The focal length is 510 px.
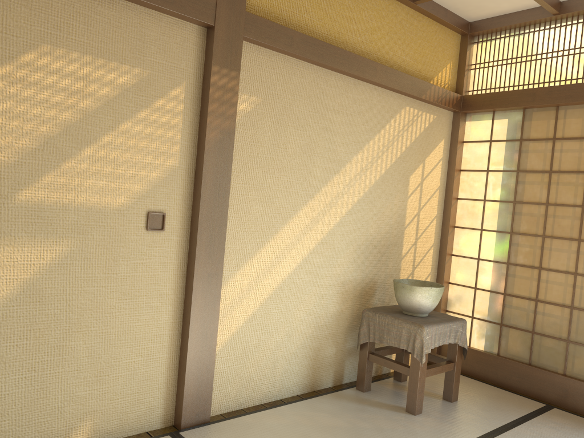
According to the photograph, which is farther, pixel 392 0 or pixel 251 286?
pixel 392 0

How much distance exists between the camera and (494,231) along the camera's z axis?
419 cm

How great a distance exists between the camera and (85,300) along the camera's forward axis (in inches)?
97.7

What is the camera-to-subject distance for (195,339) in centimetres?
282

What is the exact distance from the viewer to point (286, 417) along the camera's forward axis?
3078 millimetres

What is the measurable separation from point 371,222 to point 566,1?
2.18 m

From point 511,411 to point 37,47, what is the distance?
3614mm

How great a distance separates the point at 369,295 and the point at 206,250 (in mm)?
1582

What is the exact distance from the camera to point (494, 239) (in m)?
4.19

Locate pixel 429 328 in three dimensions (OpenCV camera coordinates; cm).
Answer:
(89, 71, 328)

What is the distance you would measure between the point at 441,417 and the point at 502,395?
2.67 ft

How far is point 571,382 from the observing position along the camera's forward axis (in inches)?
144

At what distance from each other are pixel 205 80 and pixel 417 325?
2.01 metres

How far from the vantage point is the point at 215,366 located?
119 inches

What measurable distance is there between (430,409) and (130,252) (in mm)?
2244

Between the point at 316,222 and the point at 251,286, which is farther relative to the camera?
the point at 316,222

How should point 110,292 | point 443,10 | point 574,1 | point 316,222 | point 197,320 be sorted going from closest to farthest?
point 110,292, point 197,320, point 316,222, point 574,1, point 443,10

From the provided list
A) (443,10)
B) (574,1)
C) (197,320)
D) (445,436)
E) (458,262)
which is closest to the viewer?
(197,320)

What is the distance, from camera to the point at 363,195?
3752 millimetres

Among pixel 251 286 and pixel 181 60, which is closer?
pixel 181 60

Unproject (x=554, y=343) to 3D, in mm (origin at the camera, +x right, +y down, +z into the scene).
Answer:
(1975, 937, 3804)

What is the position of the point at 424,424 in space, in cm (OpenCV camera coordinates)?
(83, 129, 317)

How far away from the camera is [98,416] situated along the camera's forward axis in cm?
257
